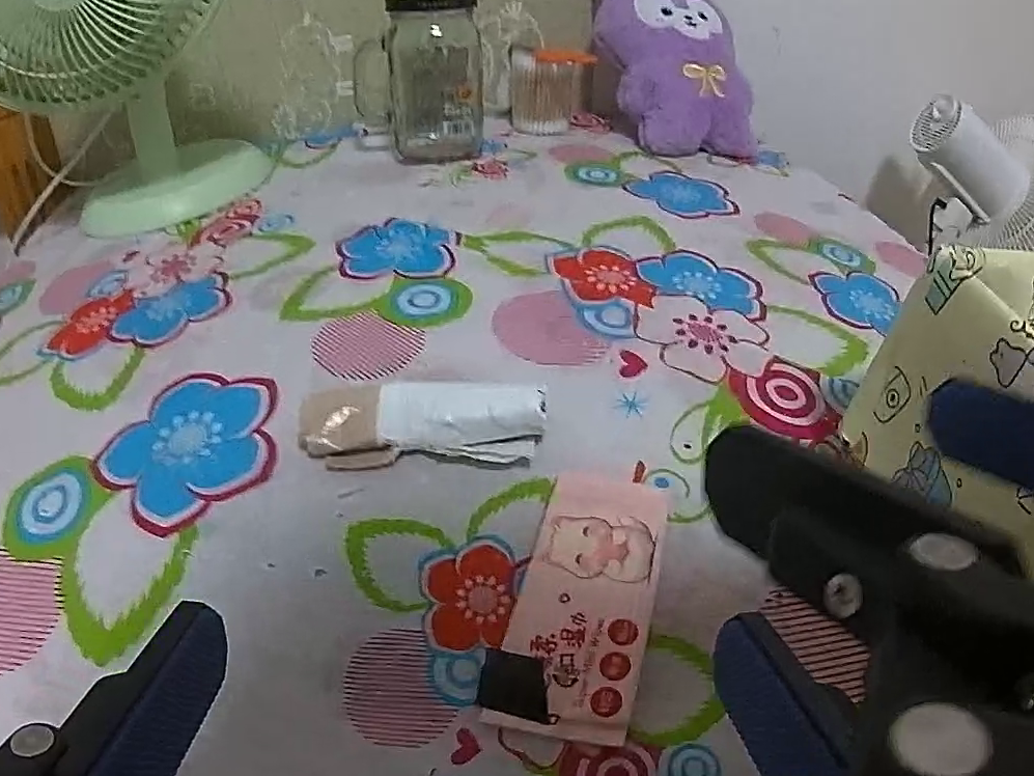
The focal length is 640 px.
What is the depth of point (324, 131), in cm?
57.4
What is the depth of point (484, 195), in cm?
42.8
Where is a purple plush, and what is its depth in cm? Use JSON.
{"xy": [678, 60], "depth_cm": 46.6}
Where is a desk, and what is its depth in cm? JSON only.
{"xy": [212, 579], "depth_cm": 20.0}
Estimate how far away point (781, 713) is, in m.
0.078
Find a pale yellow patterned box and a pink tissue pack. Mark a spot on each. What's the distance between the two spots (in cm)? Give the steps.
Pale yellow patterned box: at (1010, 330), depth ≈ 13.1 cm
Pink tissue pack: at (580, 620), depth ≈ 17.5 cm
Gap in the image plane ≈ 14.8 cm
Depth gap = 17.5 − 13.1 = 4.4 cm
Straight-line distance = √(gap in the image plane² + depth gap²) = √(14.8² + 4.4²) = 15.4 cm
